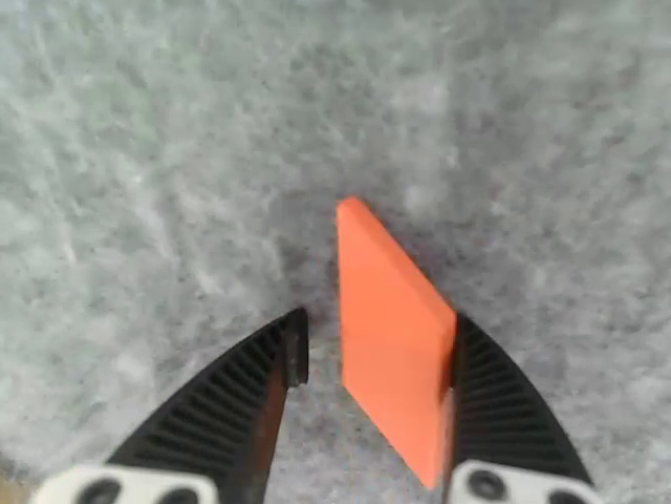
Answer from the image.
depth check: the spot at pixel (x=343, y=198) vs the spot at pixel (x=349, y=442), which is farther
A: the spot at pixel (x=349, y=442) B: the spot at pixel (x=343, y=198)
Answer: A
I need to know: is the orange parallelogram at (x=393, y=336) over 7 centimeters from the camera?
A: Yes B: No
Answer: A
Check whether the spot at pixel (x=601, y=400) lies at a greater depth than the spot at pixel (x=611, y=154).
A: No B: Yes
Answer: B
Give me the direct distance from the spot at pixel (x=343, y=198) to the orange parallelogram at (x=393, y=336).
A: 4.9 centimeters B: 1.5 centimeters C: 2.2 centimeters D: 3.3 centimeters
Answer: D
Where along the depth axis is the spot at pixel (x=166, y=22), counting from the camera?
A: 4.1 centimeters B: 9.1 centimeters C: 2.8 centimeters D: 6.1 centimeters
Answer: B
